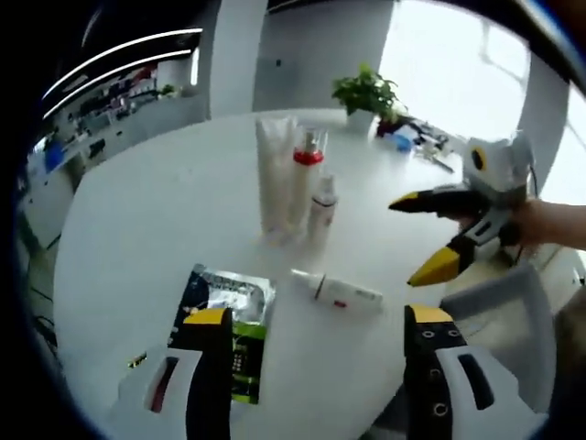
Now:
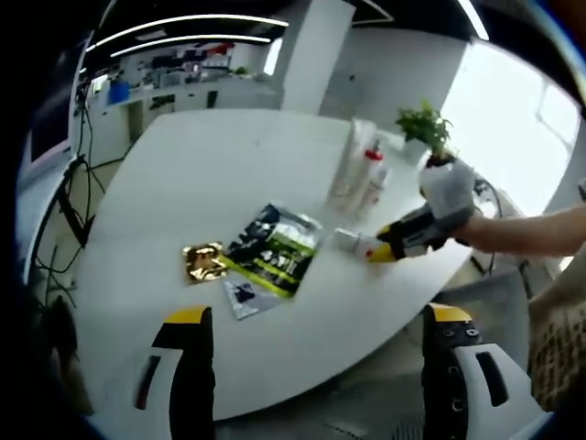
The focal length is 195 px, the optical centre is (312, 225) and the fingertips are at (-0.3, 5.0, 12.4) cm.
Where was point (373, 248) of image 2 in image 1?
[340, 299]
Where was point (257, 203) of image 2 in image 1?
[184, 275]
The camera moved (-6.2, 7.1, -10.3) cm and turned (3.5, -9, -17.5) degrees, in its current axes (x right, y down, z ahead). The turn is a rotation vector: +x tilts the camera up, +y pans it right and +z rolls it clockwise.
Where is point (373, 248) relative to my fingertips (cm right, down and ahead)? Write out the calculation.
Same point in image 1: (340, 299)
Lens distortion: small
Corrected for the turn = (340, 299) rotated by (-3.5, 9, 17.5) degrees = (346, 325)
Disparity in y = 325 − 248 = 77 px
Pixels from centre = 325 − 225 = 100 px
Depth = (focal length × move down − pixels from centre × move ahead) / disparity = (195 × 7.1 − 100 × (-10.3)) / 77 = (1384.5 − (-1030)) / 77 = 2414.5 / 77 = 31.4 cm
Right of the camera ≈ 10.1 cm
Down from the camera ≈ 3.9 cm
Offset = (right, down, depth) − fingertips = (10.1, 3.9, 31.4) − (-0.3, 5.0, 12.4) = (10.4, -1.1, 19.0) cm
If I closed now, would that point be between the fingertips? no
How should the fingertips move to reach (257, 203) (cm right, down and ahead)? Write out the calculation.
Same point in image 1: (184, 275)
Lens distortion: too large to triangulate
Depth by eye ≈ 34.7 cm
Right of the camera ≈ -10.1 cm
Down from the camera ≈ -4.0 cm
Offset = (right, down, depth) − fingertips = (-10.1, -4.0, 34.7) − (-0.3, 5.0, 12.4) = (-9.8, -9.0, 22.3) cm
If I closed now, would that point be between the fingertips? no
